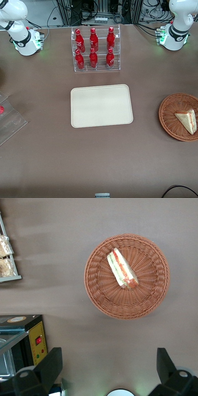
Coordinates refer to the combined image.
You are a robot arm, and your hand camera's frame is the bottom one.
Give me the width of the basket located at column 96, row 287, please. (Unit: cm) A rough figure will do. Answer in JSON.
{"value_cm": 29}
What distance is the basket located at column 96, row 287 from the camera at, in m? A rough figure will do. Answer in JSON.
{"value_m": 0.60}
